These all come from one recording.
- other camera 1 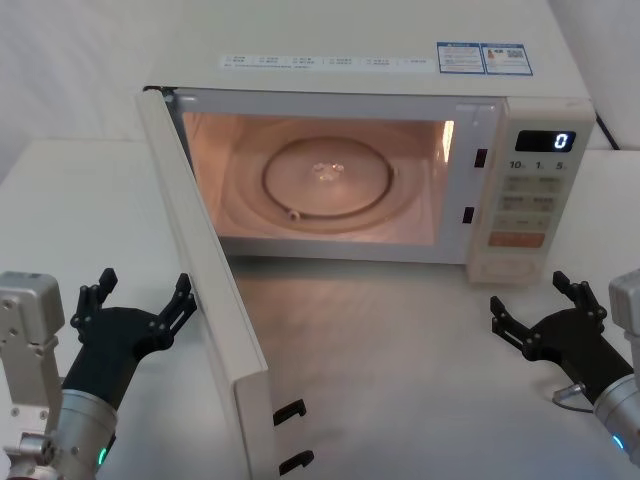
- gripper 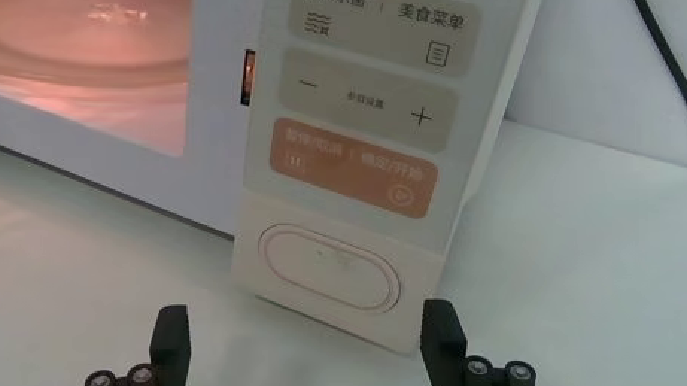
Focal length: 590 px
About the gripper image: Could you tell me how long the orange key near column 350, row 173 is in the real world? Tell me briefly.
Around 59 millimeters, longest side.
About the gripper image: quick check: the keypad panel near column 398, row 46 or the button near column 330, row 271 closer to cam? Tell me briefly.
I'd say the keypad panel.
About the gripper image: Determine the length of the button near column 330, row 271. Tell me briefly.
Probably 56 millimeters.
